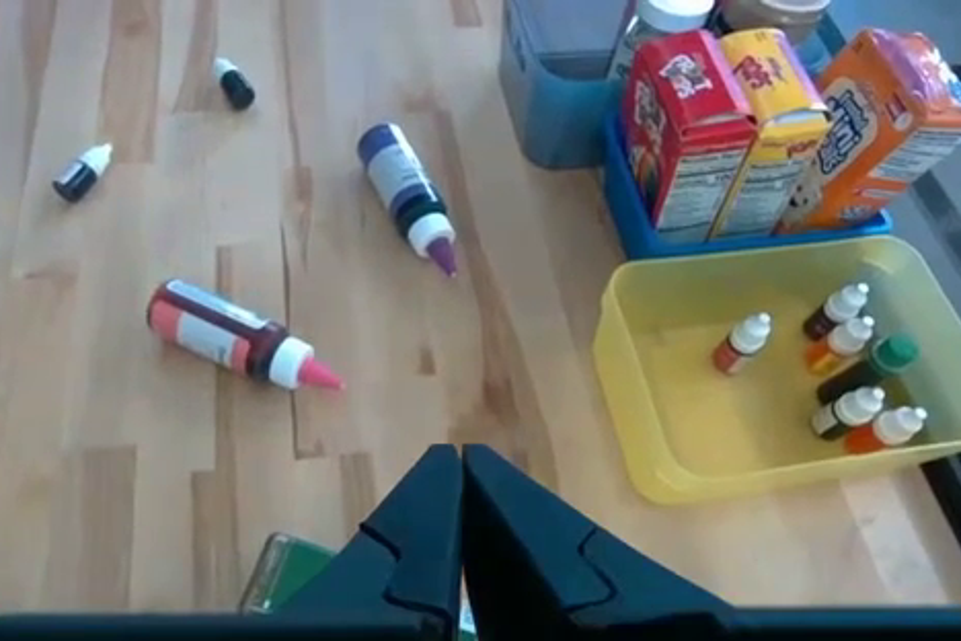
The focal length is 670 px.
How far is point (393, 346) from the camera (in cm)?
40.7
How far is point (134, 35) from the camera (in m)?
0.528
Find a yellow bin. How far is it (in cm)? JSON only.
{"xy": [715, 438], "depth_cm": 38.7}
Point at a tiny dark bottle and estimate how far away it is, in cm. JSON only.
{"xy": [233, 81], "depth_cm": 48.8}
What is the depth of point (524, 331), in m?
0.416
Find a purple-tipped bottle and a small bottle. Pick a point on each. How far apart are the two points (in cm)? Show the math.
Purple-tipped bottle: at (397, 173), depth ≈ 43.1 cm
Small bottle: at (200, 321), depth ≈ 37.3 cm
Gap in the image plane ≈ 14.8 cm
Depth gap = 43.1 − 37.3 = 5.8 cm
Total distance = √(gap in the image plane² + depth gap²) = √(14.8² + 5.8²) = 15.9 cm
